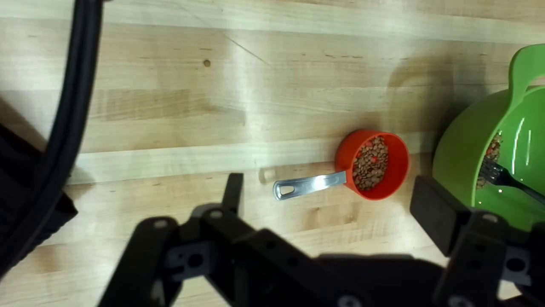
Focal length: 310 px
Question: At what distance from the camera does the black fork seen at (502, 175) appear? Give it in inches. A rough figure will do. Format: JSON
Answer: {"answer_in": 15}

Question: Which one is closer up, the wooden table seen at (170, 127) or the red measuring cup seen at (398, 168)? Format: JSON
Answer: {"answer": "wooden table"}

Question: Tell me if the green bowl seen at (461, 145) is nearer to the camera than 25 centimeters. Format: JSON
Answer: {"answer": false}

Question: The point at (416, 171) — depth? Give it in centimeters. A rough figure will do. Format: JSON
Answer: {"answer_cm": 39}

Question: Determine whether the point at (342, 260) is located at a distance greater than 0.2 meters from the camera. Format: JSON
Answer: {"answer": false}

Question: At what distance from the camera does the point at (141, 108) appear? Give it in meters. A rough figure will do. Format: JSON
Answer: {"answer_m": 0.27}

